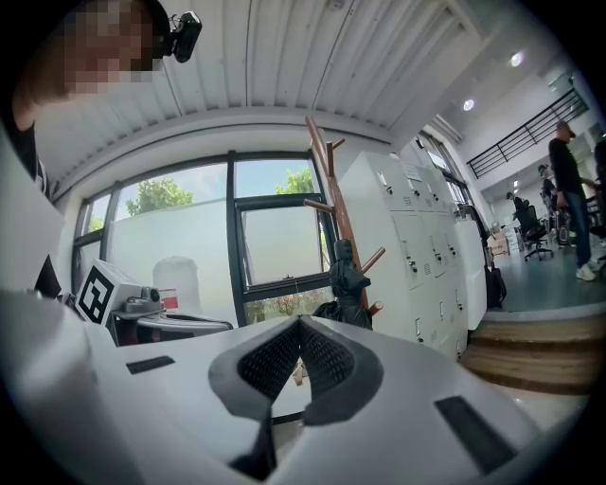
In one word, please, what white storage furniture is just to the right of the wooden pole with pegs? Lockers
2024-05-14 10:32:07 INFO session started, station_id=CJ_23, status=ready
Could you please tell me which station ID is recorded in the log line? The station ID is CJ_23.
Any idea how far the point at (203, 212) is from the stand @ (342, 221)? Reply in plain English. That's roughly 1329 mm.
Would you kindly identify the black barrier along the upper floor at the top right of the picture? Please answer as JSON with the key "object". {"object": "railing"}
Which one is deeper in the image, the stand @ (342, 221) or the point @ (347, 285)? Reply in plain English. Probably the stand.
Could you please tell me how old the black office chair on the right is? I'm sorry, but the chair's age can't be told from this photo.
